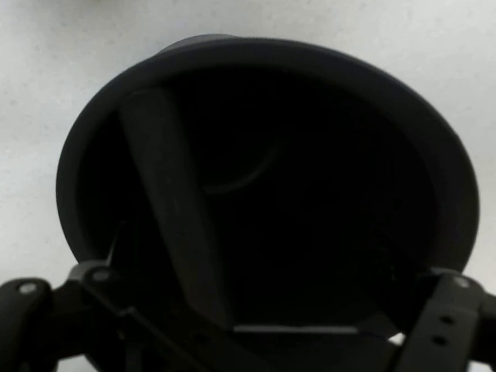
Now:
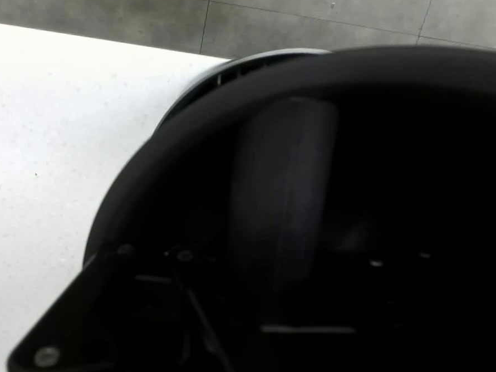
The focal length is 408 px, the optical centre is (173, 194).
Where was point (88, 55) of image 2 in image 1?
out of view
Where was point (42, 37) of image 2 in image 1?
out of view
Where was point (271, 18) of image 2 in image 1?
out of view
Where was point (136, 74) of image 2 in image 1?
out of view
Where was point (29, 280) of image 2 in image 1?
out of view
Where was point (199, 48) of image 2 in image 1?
out of view
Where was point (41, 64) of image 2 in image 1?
out of view
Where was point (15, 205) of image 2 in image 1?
out of view
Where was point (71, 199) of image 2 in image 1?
out of view
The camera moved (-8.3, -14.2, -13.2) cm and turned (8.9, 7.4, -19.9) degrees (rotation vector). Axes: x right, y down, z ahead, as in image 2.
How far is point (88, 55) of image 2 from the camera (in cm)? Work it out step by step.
In image 1: out of view, so can't triangulate
Depth: about 35.3 cm
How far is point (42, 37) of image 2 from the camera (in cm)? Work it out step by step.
In image 1: out of view, so can't triangulate
Depth: about 34.8 cm
